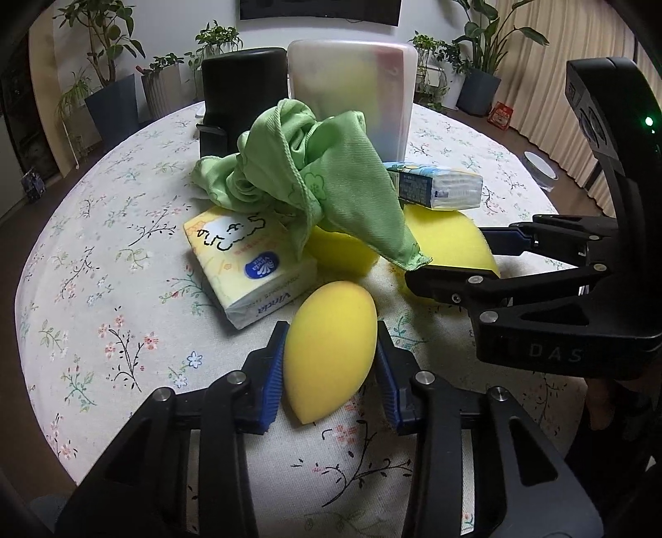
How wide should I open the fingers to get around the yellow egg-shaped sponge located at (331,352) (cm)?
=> around 3.5 centimeters
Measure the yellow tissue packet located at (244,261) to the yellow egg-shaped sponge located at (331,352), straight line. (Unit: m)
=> around 0.063 meters
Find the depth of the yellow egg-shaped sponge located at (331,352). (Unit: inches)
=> around 3.5 inches
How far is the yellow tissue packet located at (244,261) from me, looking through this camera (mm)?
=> around 122 millimeters
